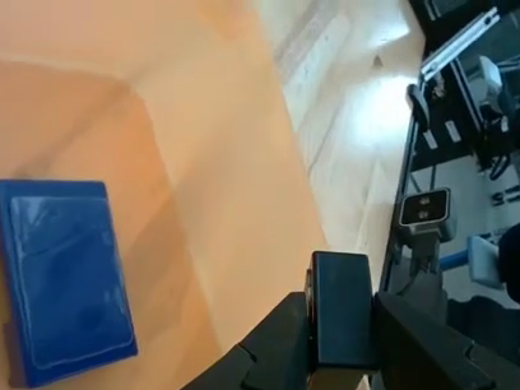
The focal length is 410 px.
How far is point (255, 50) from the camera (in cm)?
26.9
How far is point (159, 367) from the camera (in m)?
0.166
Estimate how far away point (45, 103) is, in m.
0.152
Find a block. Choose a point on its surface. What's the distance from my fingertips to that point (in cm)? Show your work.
Where the fingertips would meet: pixel (338, 305), depth ≈ 11.0 cm
Block: pixel (46, 216), depth ≈ 12.4 cm
Forward = object depth - fingertip depth = 12.4 - 11.0 = 1.4 cm
Right of the fingertips ≈ -8.7 cm
Down from the fingertips ≈ -2.4 cm
Total distance = √(forward² + right² + down²) = √(1.4² + (-8.7)² + (-2.4)²) = 9.1 cm
